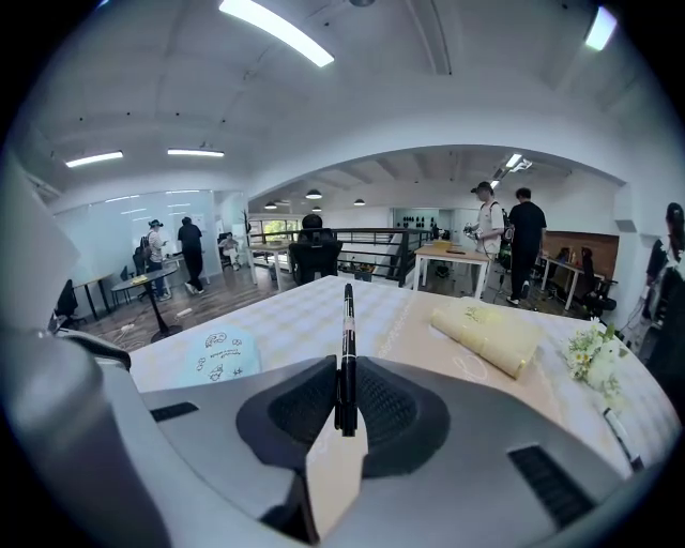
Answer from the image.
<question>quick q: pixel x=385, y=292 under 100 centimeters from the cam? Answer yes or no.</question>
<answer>Yes.</answer>
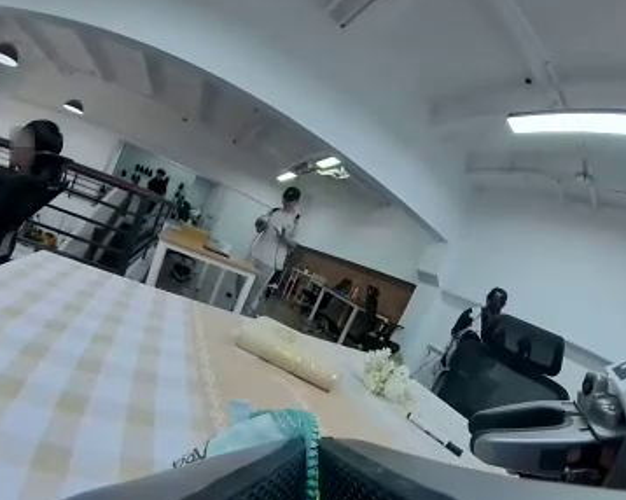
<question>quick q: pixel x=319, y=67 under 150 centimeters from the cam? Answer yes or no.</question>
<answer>No.</answer>
